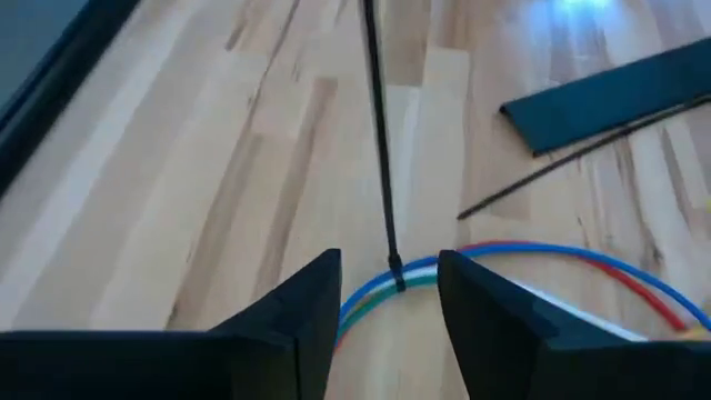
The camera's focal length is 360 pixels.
Of the two, point x=434, y=215 and point x=347, y=93, the farther is point x=347, y=93.
Measured from the camera, point x=8, y=156 is 24.7 cm away.
From the lens, point x=190, y=308 is about 21.5 cm away.
Checking point x=448, y=155 against point x=90, y=312, the farther from the camera turns out to be point x=448, y=155.
The camera's distance to point x=228, y=80 comes out to 30.1 cm.
The segment joining point x=90, y=312 and point x=434, y=215 has a length of 22.3 cm.
Measured point to point, point x=448, y=155 and point x=8, y=156 are 31.2 cm apart.
